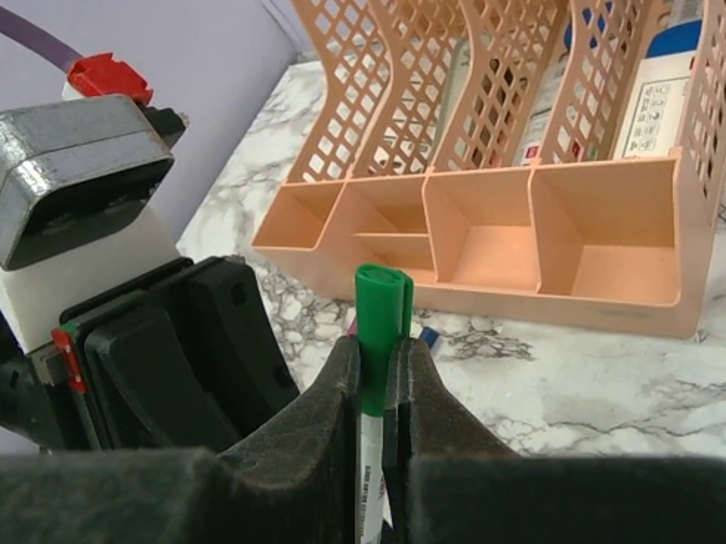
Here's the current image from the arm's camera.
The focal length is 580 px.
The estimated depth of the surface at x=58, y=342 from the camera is 7 inches.
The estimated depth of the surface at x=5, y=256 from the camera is 6 inches.
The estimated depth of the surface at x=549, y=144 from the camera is 14 inches.
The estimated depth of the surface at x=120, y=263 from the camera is 8 inches.
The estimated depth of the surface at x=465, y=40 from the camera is 19 inches.
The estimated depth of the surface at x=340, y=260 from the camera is 18 inches.
